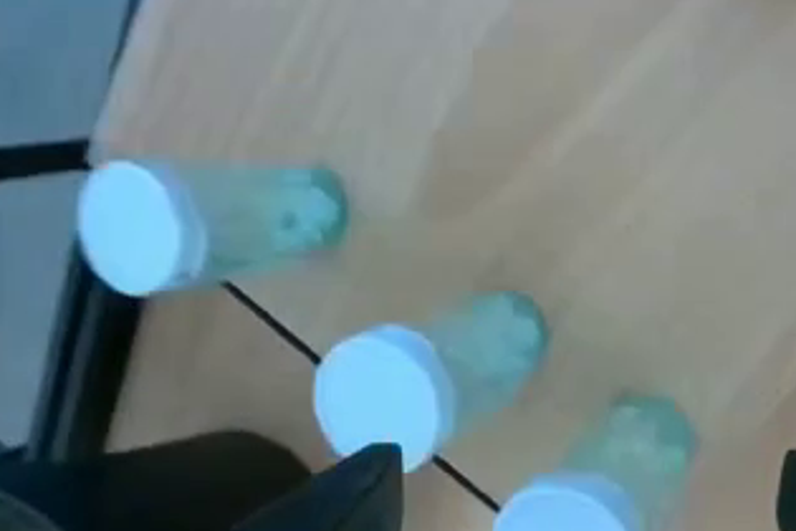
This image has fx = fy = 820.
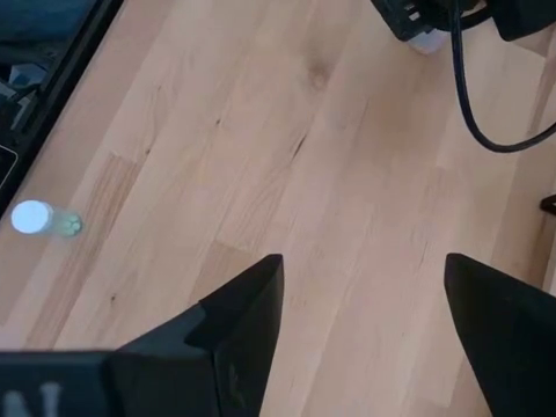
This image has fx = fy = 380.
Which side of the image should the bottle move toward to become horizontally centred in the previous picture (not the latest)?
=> Right.
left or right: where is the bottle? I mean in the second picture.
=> Left.
